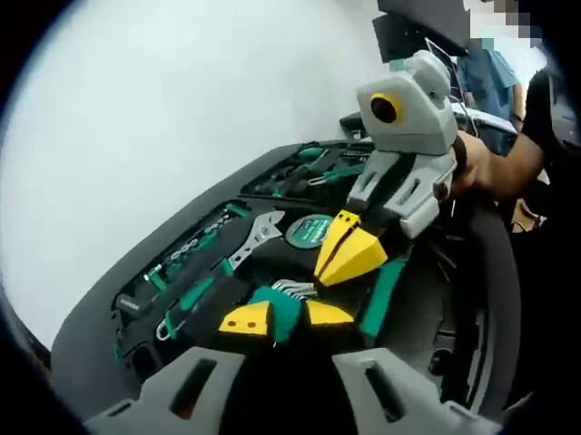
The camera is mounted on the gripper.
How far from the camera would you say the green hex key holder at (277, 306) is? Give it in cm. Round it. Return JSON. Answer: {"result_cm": 13}
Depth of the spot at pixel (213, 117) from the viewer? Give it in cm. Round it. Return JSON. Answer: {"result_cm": 51}
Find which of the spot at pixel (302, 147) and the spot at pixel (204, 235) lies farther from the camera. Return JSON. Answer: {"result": "spot at pixel (302, 147)"}
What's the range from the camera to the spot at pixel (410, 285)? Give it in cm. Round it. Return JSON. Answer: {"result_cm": 12}
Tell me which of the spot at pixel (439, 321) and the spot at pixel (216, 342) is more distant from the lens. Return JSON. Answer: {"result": "spot at pixel (439, 321)"}
